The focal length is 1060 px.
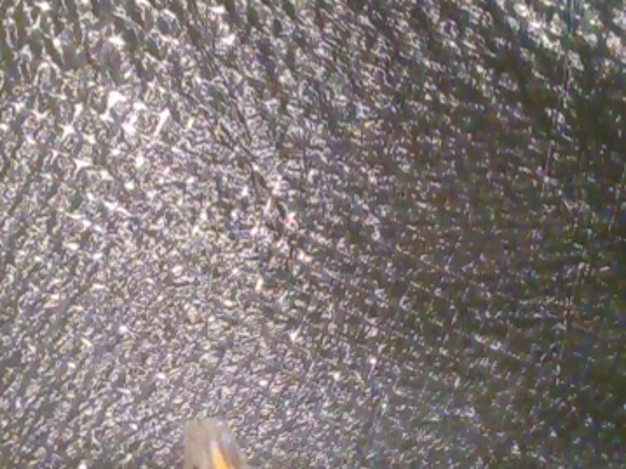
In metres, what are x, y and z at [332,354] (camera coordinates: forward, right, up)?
(0.346, 0.006, -0.039)

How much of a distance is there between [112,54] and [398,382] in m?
0.149

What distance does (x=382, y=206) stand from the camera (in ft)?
1.196

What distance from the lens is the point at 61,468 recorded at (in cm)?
32.5

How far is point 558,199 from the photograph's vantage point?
372mm

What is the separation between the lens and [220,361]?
341 millimetres

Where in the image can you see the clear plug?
(208, 459)

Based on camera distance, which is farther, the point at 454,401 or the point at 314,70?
the point at 314,70

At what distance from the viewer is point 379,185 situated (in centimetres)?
36.7

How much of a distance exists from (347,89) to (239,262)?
0.074m

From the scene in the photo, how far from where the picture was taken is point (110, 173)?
35.7cm

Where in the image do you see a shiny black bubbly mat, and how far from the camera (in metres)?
(201, 143), 0.364 metres

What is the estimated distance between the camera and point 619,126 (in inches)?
15.09

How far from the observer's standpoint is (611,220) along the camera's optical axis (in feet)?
1.220

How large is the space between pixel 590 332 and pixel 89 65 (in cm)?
19.2

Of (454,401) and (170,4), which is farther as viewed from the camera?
(170,4)

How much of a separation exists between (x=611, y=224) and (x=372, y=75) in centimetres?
9.6

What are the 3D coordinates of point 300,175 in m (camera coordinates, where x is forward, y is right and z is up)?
(0.365, -0.004, 0.020)
